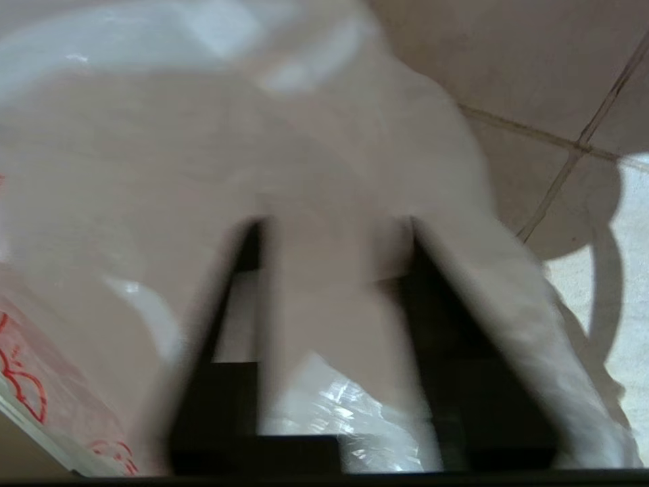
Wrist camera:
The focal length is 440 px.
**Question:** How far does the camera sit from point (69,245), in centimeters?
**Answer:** roughly 16.5 centimeters

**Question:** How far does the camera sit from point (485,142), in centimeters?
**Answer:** roughly 18.4 centimeters

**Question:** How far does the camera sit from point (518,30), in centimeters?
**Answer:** roughly 16.0 centimeters

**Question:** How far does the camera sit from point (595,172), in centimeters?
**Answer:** roughly 17.7 centimeters

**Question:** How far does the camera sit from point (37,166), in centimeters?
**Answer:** roughly 16.7 centimeters

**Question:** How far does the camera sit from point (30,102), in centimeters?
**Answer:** roughly 16.5 centimeters

